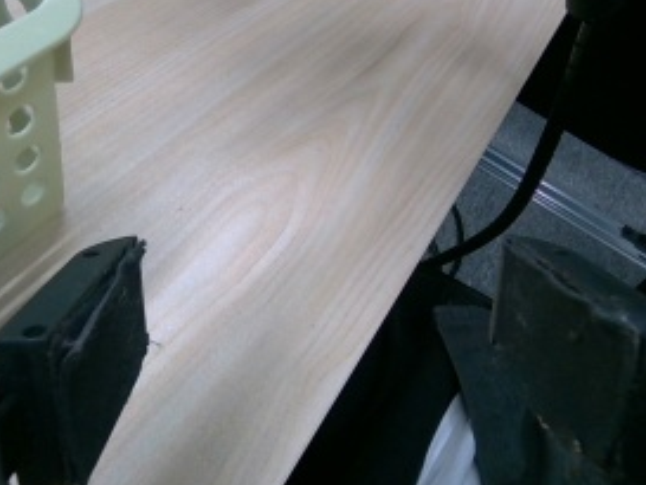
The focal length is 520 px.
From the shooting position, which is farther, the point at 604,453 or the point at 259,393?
the point at 259,393

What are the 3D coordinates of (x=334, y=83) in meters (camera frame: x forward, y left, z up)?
(0.260, -0.005, 0.081)

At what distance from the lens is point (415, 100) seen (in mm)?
272

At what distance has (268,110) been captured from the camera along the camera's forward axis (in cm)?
23.5

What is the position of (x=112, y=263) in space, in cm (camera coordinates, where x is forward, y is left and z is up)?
(8.2, 3.5, -0.3)

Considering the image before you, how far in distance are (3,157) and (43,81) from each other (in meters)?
0.02

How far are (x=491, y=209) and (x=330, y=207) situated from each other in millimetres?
1307

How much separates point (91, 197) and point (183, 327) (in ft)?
0.20

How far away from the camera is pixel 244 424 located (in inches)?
6.12

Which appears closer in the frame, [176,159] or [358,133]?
[176,159]

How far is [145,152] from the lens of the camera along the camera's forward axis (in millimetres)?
199

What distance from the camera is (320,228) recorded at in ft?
0.68

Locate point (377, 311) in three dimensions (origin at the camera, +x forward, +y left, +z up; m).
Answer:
(0.193, -0.020, -0.025)

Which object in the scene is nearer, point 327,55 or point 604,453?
point 604,453

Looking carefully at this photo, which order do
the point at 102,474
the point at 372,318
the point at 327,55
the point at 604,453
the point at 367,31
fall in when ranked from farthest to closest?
the point at 367,31 → the point at 327,55 → the point at 372,318 → the point at 102,474 → the point at 604,453

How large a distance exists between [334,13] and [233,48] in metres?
0.08

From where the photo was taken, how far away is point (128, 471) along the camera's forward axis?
0.453ft

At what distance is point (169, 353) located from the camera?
159mm

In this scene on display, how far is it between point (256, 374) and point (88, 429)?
0.319ft

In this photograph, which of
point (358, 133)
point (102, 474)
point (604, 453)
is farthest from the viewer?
point (358, 133)

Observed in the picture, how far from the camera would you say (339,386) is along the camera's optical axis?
172 mm

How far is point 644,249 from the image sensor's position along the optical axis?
1.46 m
